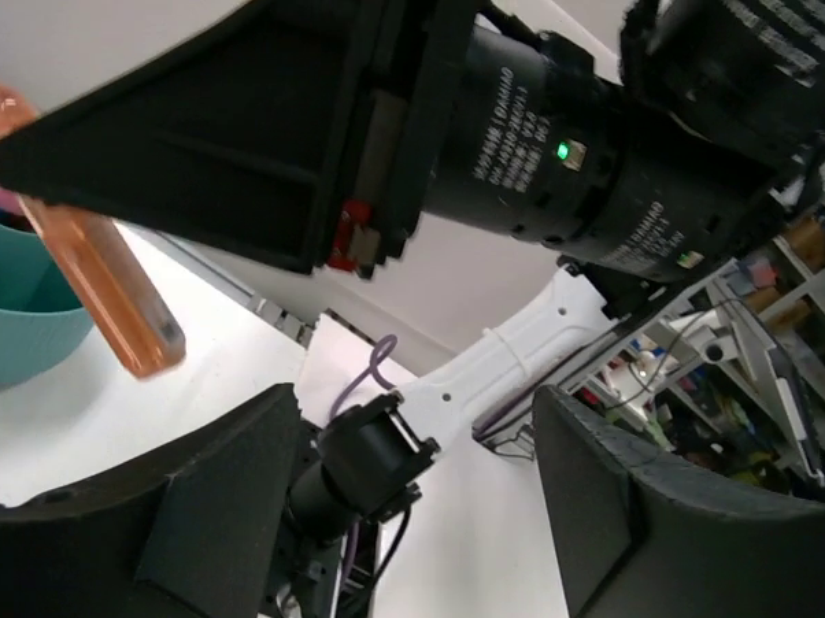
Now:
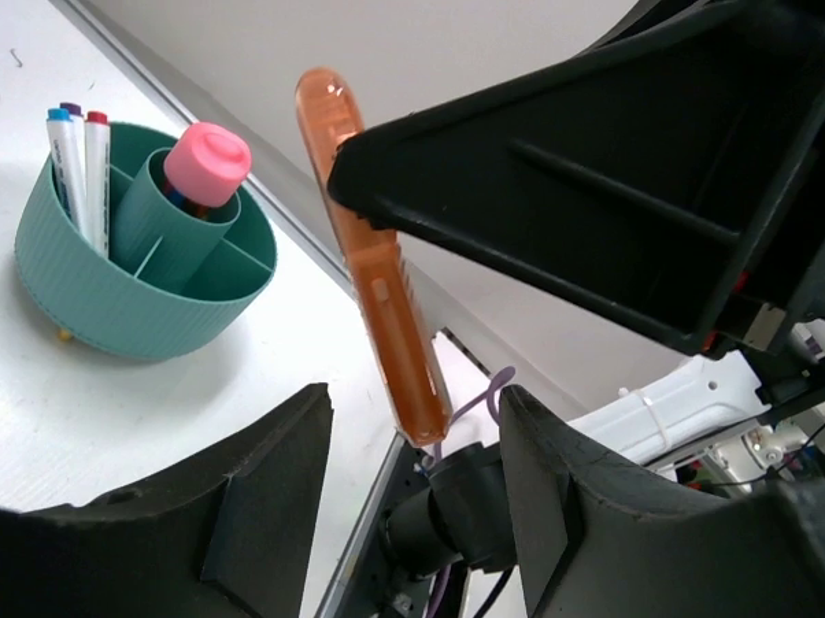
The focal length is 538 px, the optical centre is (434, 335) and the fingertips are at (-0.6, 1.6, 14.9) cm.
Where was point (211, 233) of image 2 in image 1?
[35, 244]
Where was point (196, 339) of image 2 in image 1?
[51, 353]
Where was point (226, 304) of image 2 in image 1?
[73, 313]
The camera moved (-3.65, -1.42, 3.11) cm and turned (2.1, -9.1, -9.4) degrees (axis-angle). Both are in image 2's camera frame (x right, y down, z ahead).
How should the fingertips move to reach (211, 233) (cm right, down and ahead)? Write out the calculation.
Same point in image 1: (35, 244)
Lens distortion: small, but the parallax is too slight for a reliable depth
Depth by eye ≈ 33.8 cm
Right of the camera = (x - centre x) · depth / focal length = (211 - 434) · 33.8 / 538 = -14.0 cm
Down from the camera = (y - centre y) · depth / focal length = (233 - 335) · 33.8 / 538 = -6.4 cm
Offset = (right, down, depth) - fingertips = (-14.0, -6.4, 33.8) - (-0.6, 1.6, 14.9) = (-13.4, -8.0, 18.9) cm
Between the fingers? no
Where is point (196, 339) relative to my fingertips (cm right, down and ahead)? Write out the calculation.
Same point in image 1: (51, 353)
Lens distortion: small, but the parallax is too slight for a reliable depth
Depth by eye ≈ 36.1 cm
Right of the camera = (x - centre x) · depth / focal length = (196 - 434) · 36.1 / 538 = -16.0 cm
Down from the camera = (y - centre y) · depth / focal length = (339 - 335) · 36.1 / 538 = 0.3 cm
Offset = (right, down, depth) - fingertips = (-16.0, 0.3, 36.1) - (-0.6, 1.6, 14.9) = (-15.4, -1.3, 21.2) cm
Between the fingers? no
